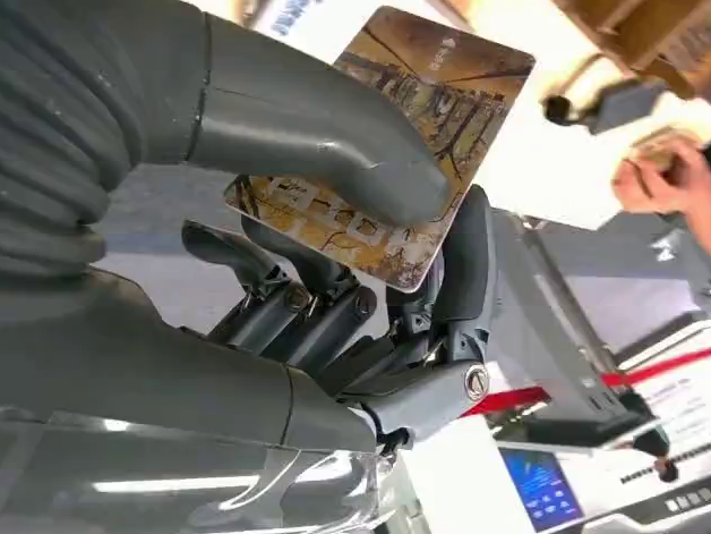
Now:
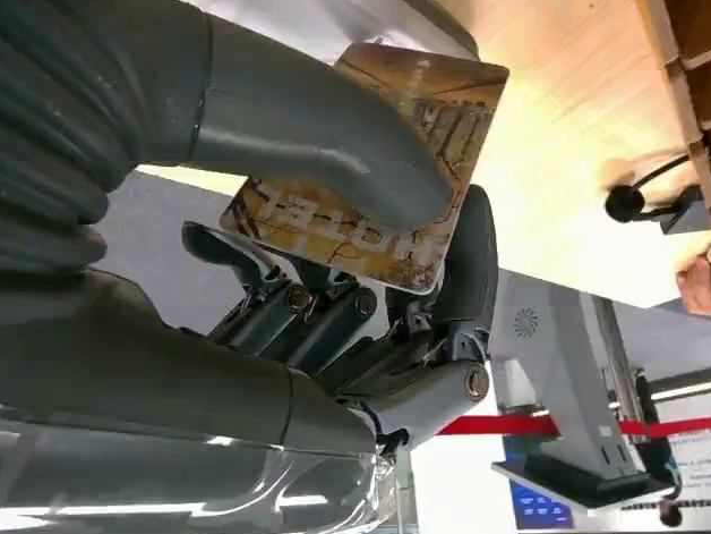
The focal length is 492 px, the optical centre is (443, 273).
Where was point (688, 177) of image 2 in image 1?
[601, 79]
